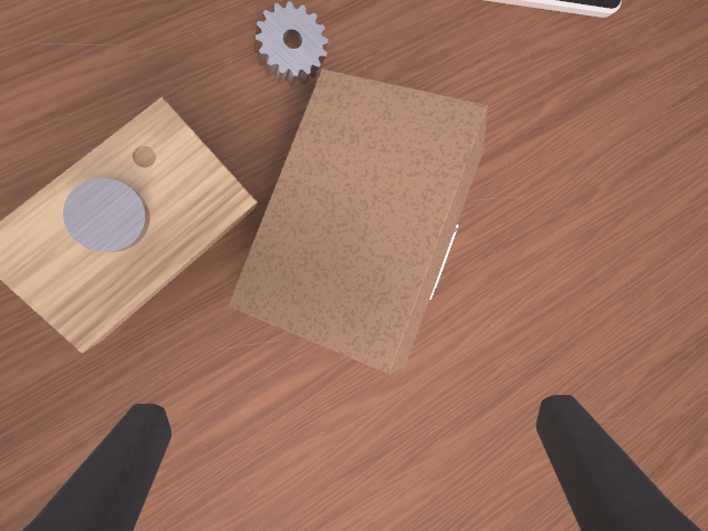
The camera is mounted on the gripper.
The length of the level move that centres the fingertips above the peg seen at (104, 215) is 8.5 centimetres.
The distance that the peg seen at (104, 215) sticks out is 1.0 centimetres.
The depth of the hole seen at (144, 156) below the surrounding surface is 0.4 centimetres.
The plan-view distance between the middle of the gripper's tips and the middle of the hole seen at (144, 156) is 9.3 centimetres.
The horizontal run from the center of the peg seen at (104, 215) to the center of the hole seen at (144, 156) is 2.8 centimetres.
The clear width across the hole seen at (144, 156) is 0.9 centimetres.
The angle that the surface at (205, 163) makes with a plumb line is 90 degrees.
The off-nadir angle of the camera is 15 degrees.
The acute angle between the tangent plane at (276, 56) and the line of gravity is 90 degrees.
